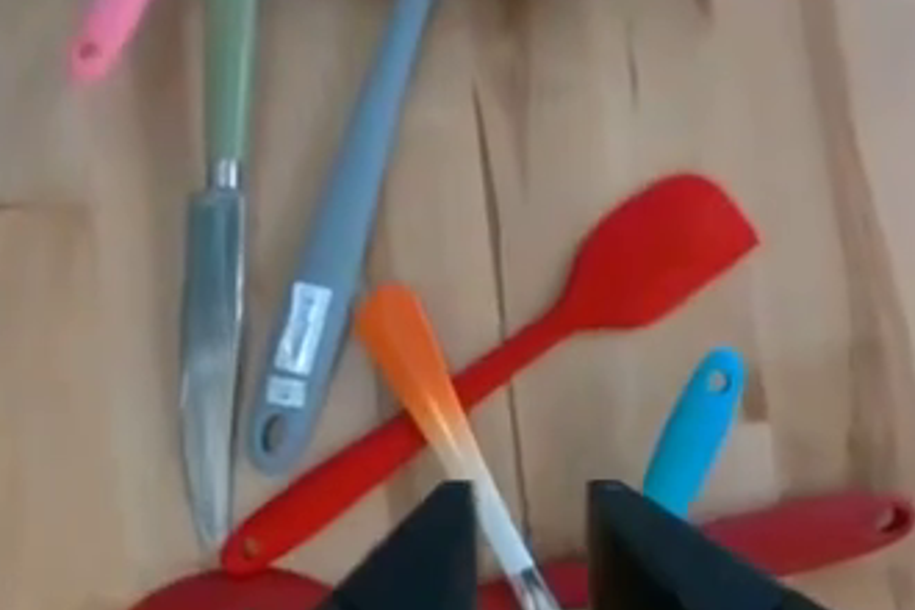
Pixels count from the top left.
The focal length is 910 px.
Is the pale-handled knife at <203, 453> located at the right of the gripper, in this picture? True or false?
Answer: False.
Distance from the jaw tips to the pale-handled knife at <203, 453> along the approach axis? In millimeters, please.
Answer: The pale-handled knife at <203, 453>: 172 mm.
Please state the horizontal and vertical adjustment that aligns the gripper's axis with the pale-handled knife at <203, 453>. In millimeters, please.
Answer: Shift 95 mm to the left and 72 mm down.
